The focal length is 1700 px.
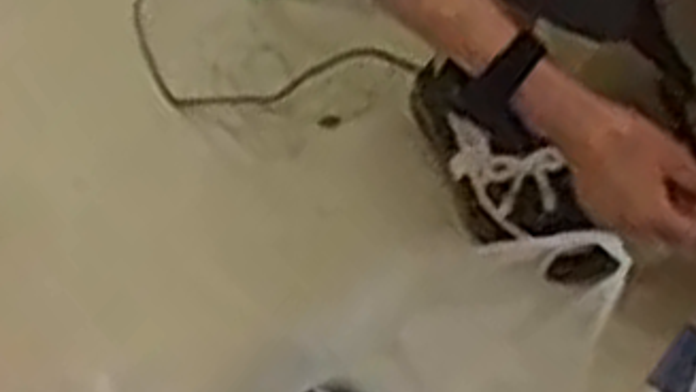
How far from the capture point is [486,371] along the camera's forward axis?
108.4 centimetres

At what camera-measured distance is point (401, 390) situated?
1078mm

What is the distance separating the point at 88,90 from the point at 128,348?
217mm

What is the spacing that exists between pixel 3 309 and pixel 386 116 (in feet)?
1.155

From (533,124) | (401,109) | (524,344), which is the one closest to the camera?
(524,344)

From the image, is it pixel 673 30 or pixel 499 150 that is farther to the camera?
pixel 673 30

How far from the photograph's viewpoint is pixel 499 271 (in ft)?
3.413

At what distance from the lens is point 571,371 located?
1076mm

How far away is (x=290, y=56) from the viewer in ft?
4.911

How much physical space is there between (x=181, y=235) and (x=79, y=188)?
95 millimetres

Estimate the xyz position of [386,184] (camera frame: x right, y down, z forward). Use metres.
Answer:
(0.029, -0.009, 1.335)

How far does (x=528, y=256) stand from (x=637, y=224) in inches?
6.85

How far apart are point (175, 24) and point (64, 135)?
0.552 feet

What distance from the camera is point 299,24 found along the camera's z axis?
58.66 inches

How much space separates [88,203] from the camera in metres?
1.391

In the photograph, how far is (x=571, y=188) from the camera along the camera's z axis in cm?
119.3

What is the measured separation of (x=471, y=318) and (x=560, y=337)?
55 millimetres

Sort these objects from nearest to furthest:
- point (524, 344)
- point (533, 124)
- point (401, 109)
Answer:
point (524, 344) < point (533, 124) < point (401, 109)

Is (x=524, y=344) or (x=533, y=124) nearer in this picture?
(x=524, y=344)

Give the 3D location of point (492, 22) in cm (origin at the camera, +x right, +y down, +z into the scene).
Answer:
(9.4, -11.3, 112.2)

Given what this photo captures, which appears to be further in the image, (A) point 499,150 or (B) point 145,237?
(B) point 145,237

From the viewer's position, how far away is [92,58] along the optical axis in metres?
1.429

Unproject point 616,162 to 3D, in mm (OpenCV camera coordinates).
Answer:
(173, -22, 1131)
